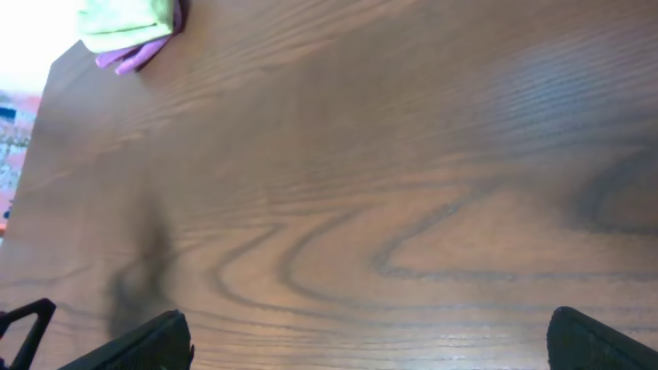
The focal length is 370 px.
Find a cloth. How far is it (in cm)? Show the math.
Location: (118, 23)
Opposite edges: (78, 26), (173, 26)
Span in the image = 173 - 78 = 95 px
Actual span ~ 12.8 cm
Distance from the camera = focal length * actual span / span in the image = 370 * 12.8 / 95 = 49.9 cm
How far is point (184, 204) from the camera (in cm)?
43.5
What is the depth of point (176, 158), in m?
0.470
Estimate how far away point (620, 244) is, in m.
0.201
